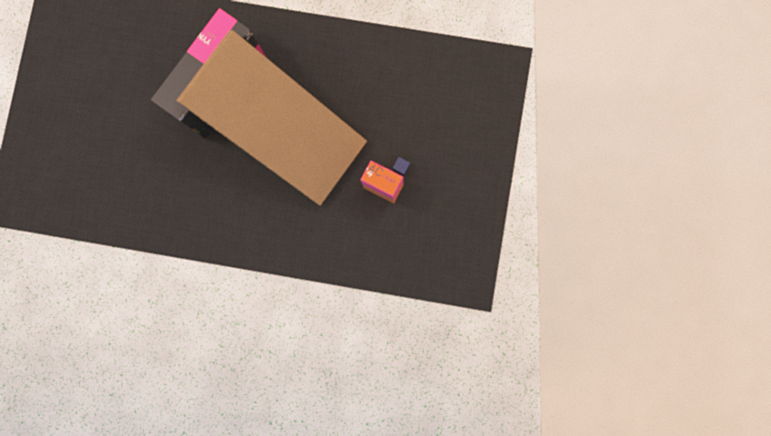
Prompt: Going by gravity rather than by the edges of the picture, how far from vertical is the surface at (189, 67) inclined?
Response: 90°

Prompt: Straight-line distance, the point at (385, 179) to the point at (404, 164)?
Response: 6.9cm

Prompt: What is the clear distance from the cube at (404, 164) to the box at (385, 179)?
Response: 1.2cm

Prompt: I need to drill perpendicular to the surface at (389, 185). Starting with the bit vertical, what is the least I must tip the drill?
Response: 0°

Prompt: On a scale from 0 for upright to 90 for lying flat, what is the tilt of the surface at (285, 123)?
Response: 58°

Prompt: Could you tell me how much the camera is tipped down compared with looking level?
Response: 84°

